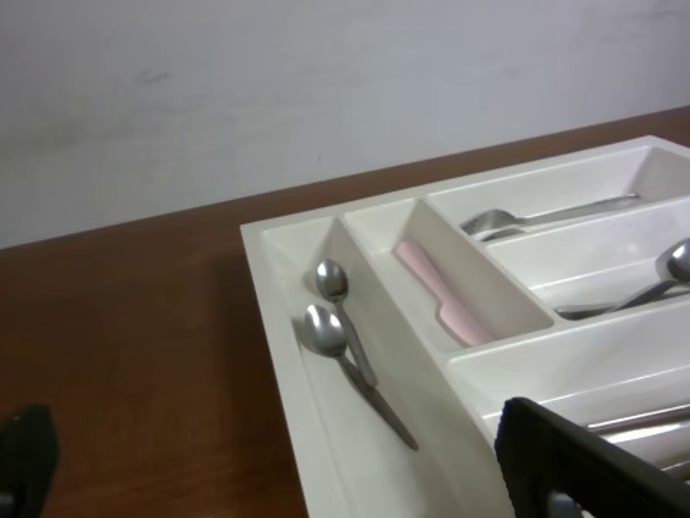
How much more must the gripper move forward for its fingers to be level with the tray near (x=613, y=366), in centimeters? About 15.9 cm.
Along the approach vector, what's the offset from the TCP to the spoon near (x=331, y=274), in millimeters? Still 286 mm.
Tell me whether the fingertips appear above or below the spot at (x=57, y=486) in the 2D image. The fingertips appear above the spot at (x=57, y=486) in the 2D image.
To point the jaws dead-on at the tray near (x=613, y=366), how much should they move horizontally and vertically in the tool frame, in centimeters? To line the gripper up with the tray near (x=613, y=366) in its own frame, it should move 20.8 cm to the right and 11.4 cm down.
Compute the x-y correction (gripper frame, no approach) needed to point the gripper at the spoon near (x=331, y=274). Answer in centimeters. Aligning the claw with the spoon near (x=331, y=274) in the gripper frame takes 4.4 cm to the right and 11.6 cm down.
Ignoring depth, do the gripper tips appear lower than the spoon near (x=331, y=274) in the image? Yes.
